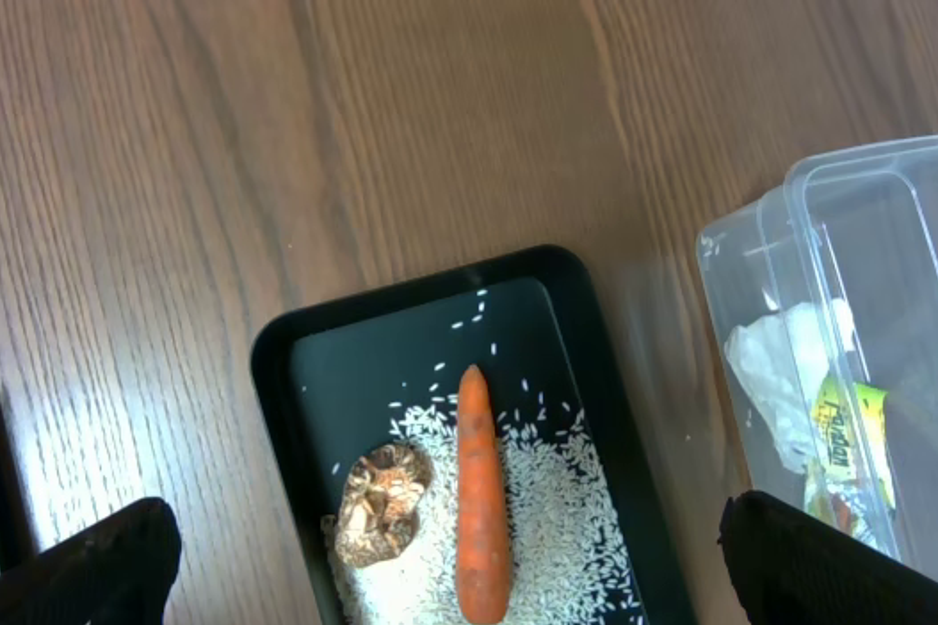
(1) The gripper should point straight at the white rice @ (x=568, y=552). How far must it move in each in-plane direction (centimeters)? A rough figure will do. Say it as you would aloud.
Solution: Seven centimetres to the right and twenty centimetres down
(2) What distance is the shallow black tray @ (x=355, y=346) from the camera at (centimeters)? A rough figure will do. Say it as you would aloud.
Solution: Thirty-three centimetres
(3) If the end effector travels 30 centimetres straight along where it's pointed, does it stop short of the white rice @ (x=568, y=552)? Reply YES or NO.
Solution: NO
